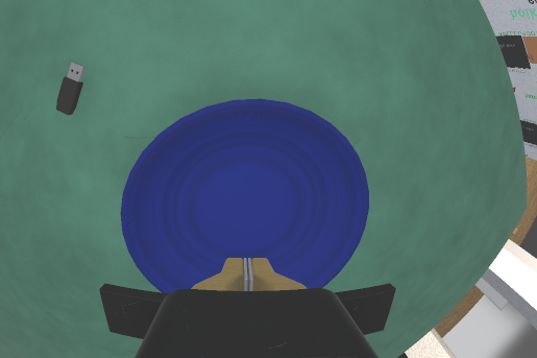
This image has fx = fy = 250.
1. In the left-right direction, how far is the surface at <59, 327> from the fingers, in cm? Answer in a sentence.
The left-right offset of the surface at <59, 327> with respect to the end effector is 26.1 cm to the left.
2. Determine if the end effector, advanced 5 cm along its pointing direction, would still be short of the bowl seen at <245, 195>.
Yes.
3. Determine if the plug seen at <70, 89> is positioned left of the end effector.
Yes.
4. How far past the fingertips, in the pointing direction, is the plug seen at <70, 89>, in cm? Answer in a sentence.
The approach depth from the fingertips to the plug seen at <70, 89> is about 2.8 cm.
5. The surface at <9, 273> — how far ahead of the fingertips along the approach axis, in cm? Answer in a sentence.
The along-axis distance from the fingertips to the surface at <9, 273> works out to 7.6 cm.
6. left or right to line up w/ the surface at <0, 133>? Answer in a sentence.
For alignment with the surface at <0, 133>, the direction of travel is left.
